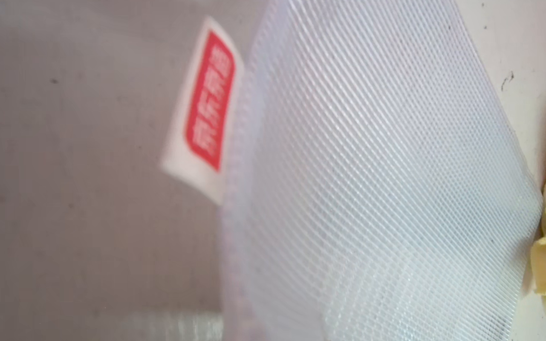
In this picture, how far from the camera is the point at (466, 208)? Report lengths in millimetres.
Its depth is about 138 millimetres.
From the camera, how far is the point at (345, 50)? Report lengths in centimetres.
I'd estimate 9.3 centimetres.
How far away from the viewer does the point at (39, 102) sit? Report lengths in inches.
I'd estimate 2.7 inches.
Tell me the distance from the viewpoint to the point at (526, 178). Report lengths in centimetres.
About 17.7 centimetres.
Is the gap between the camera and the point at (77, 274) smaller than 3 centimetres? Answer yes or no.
no
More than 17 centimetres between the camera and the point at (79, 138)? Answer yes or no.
no
